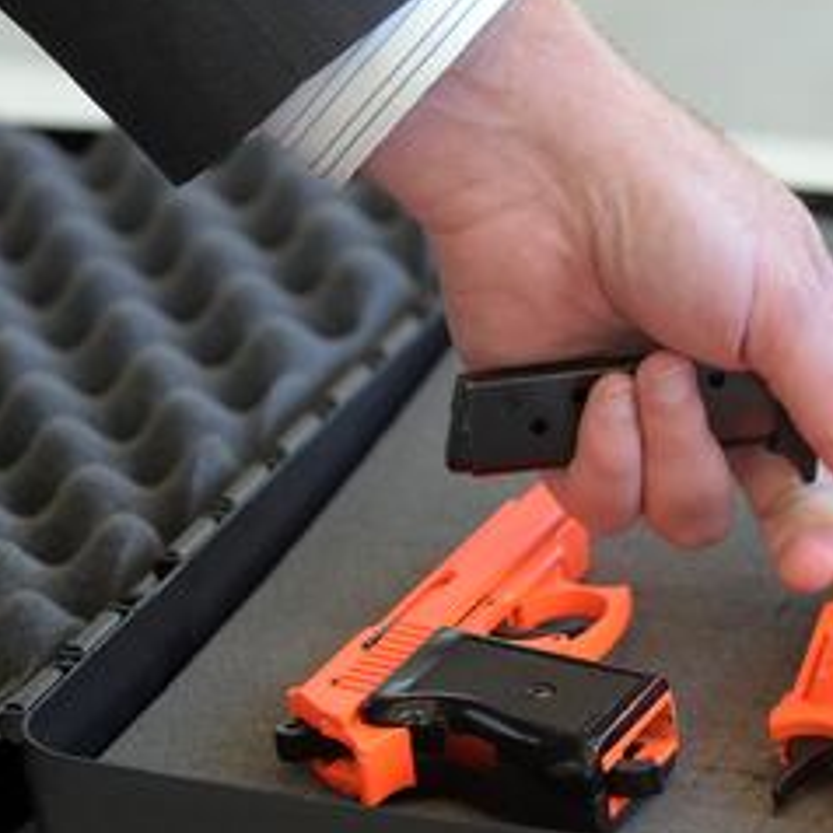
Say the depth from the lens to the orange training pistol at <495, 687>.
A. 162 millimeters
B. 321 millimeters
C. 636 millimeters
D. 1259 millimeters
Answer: D
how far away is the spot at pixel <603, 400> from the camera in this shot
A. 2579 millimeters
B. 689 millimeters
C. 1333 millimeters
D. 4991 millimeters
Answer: C
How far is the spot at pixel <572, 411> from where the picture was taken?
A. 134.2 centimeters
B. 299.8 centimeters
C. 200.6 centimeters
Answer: A
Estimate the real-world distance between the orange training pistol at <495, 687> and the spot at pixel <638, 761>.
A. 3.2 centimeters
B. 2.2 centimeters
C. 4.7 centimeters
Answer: C
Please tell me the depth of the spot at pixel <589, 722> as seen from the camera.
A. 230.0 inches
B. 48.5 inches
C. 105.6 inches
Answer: B
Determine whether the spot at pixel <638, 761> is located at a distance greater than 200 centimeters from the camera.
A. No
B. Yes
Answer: A
